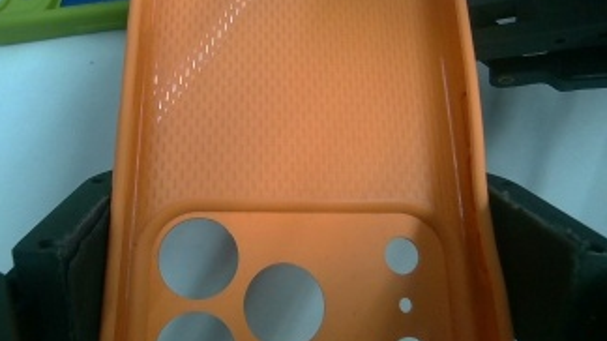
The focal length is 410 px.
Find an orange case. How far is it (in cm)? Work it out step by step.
Position in the image: (300, 132)
Edge pixels: (116, 163), (481, 164)
Size in the image = √((481 - 116)² + (164 - 163)²) = 365 px
Physical size ≈ 6.9 cm
Distance = focal length · physical size / size in the image = 410 · 6.9 / 365 = 7.8 cm
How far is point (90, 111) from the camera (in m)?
0.162
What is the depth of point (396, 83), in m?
0.087
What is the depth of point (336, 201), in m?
0.081
